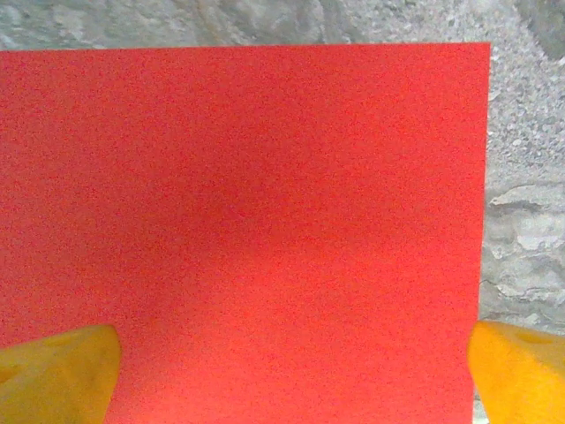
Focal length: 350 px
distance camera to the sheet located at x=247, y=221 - 0.124 m
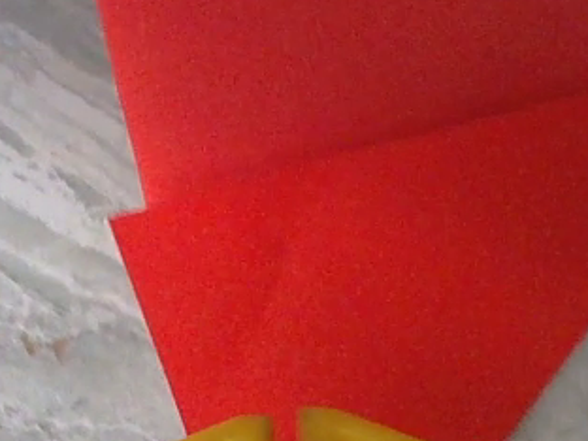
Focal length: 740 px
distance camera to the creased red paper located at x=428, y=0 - 0.110 m
